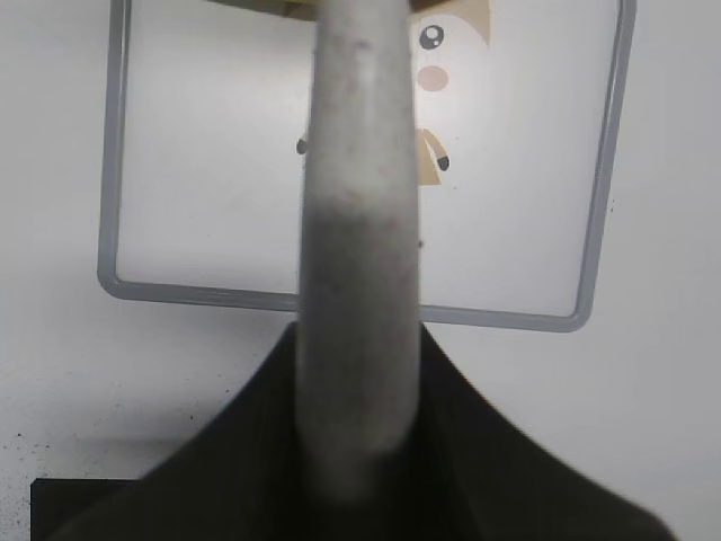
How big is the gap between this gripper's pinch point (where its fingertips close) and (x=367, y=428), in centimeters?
5.1

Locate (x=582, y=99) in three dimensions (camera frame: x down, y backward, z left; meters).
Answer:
(-0.068, -0.252, -0.100)

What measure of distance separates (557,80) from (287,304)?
15.8cm

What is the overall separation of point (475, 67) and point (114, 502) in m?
0.23

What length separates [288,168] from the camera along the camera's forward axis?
244 millimetres

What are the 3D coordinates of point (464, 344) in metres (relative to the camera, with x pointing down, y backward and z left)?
(0.045, -0.266, -0.049)

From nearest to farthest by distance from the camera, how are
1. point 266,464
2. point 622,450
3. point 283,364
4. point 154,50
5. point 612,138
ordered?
point 266,464 < point 283,364 < point 154,50 < point 612,138 < point 622,450

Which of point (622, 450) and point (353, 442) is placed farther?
point (622, 450)

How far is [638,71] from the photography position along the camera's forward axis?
0.25 meters

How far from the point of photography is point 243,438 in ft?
0.25

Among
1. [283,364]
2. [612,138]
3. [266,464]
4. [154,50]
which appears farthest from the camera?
[612,138]

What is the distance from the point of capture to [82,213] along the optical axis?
243 mm

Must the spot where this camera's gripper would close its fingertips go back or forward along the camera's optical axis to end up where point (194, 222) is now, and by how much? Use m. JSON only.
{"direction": "forward", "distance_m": 0.122}

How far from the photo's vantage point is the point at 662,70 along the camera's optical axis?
25.5 centimetres

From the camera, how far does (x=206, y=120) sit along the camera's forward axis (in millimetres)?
239

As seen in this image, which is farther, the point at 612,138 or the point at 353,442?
the point at 612,138

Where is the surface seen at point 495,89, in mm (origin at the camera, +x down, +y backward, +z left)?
(-72, -248, -59)

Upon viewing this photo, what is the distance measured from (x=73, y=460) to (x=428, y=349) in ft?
0.74

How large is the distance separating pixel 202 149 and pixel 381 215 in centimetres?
19.3

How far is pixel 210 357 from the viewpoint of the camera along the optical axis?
10.10 inches

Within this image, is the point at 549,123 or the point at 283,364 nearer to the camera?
the point at 283,364

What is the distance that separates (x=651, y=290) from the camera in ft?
0.88

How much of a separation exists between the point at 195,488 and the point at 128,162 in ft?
0.67

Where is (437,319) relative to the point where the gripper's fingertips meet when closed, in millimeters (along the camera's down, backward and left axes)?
(7, -138, -36)

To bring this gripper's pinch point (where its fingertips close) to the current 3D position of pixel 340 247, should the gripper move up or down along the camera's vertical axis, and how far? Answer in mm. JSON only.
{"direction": "up", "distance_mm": 26}

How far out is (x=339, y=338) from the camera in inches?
2.68

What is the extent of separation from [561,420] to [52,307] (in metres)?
0.24
